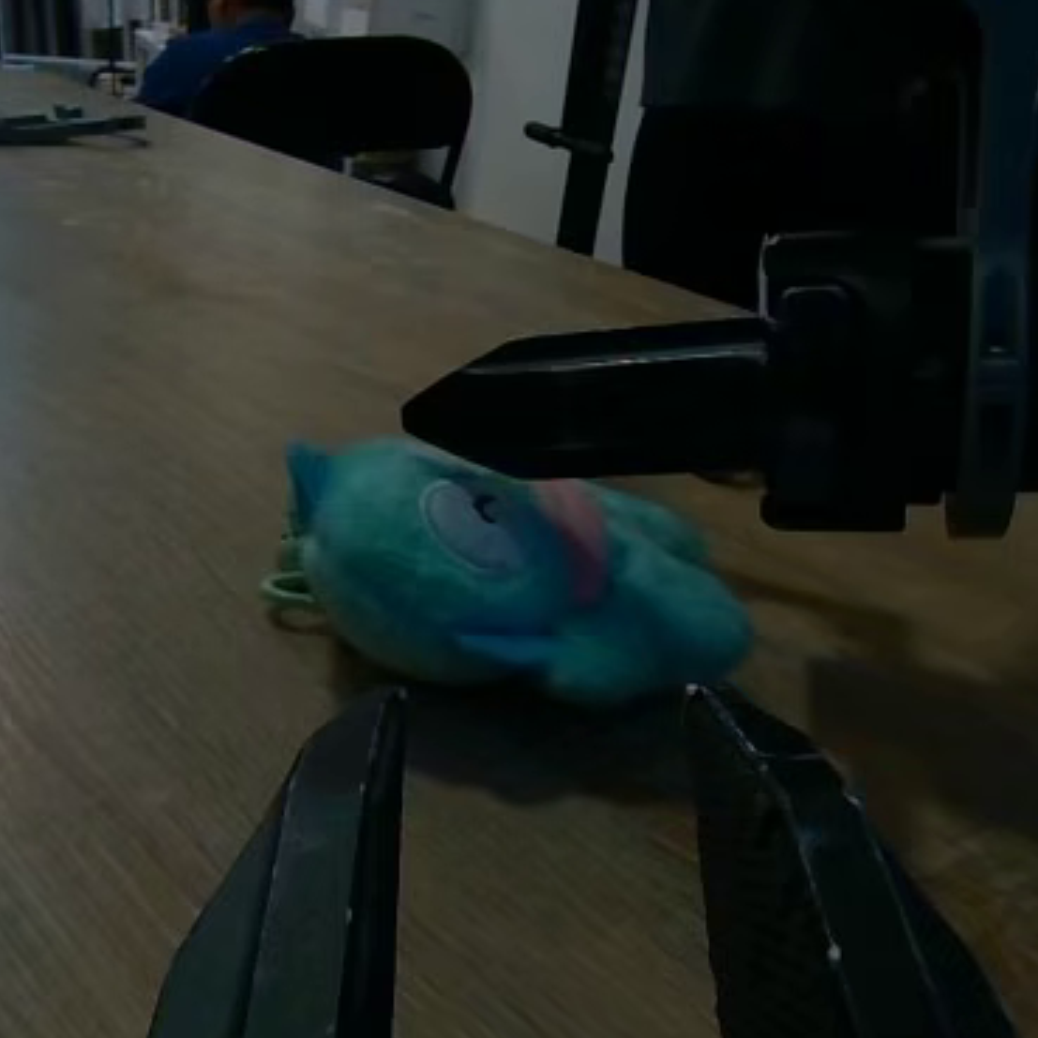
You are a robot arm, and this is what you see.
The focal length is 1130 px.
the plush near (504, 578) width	4.5 centimeters
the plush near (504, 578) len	10.4 centimeters
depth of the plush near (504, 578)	22.9 centimeters
